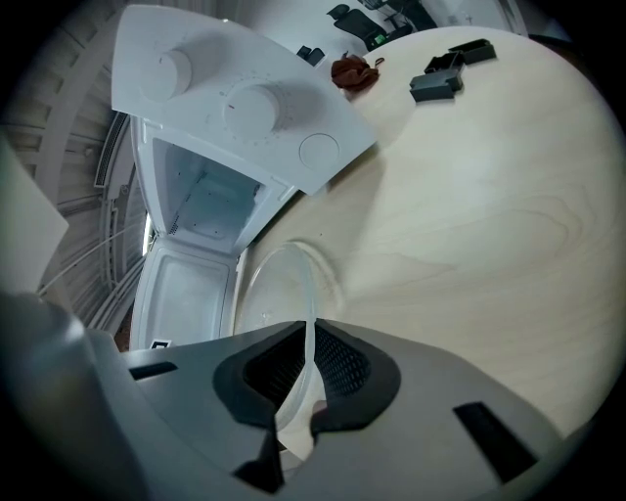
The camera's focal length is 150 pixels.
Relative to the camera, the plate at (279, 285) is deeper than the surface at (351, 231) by 7.0 cm.
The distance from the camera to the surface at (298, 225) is 21.3 cm.
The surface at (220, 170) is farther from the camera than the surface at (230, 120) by 33.2 cm.
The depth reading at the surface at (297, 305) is 15.7 cm.
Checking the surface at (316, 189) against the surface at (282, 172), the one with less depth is the surface at (282, 172).
